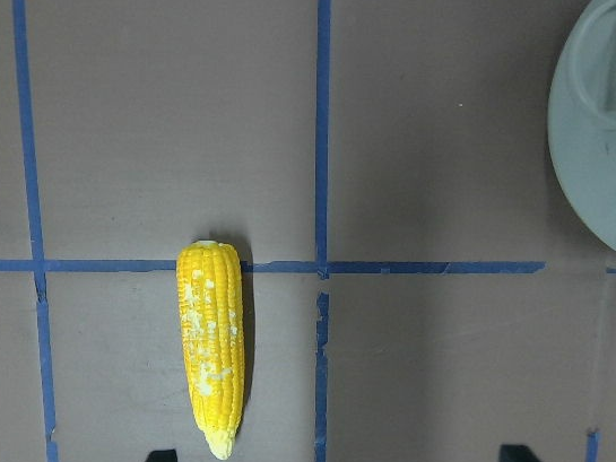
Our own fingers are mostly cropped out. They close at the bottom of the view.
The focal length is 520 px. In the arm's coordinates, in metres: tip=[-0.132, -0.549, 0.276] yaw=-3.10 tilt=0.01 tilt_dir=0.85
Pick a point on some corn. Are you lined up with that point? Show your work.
Corn: pixel (213, 348)
Spot straight below the gripper: (312, 299)
Gap right in the image ~ -0.078 m
Gap up in the image ~ -0.028 m
Image right, in the arm's axes = (cos(yaw), sin(yaw)) = (cos(-3.10), sin(-3.10)) = (-0.999, -0.042)
Image up, in the arm's axes = (-sin(yaw), cos(yaw)) = (0.042, -0.999)
Move = gap right * image right + gap up * image up = -0.078 * (-0.999, -0.042) + (-0.028) * (0.042, -0.999) = (0.077, 0.031) m
Target = tip + move = (-0.132, -0.549) + (0.077, 0.031) = (-0.055, -0.518) m
Length of the move = sqrt(0.077**2 + 0.031**2) = 0.083 m
Lined up (within 0.02 m)? 0.083 >= 0.02, so no
